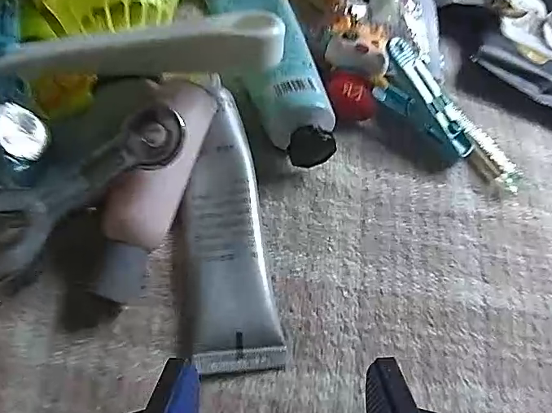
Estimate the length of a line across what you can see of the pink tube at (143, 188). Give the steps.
Physical size ≈ 1.9 cm
Edge pixels: (119, 178), (179, 203)
Size in the image = sqrt((179 - 119)^2 + (203 - 178)^2) = 65 px
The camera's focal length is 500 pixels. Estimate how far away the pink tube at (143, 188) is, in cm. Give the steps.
Distance from the camera = focal length * physical size / size in the image = 500 * 1.9 / 65 = 14.6 cm
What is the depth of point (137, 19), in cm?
15.8
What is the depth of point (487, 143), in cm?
20.0
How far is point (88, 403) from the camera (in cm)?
12.9
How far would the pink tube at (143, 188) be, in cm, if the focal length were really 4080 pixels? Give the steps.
Distance from the camera = focal length * physical size / size in the image = 4080 * 1.9 / 65 = 119.3 cm
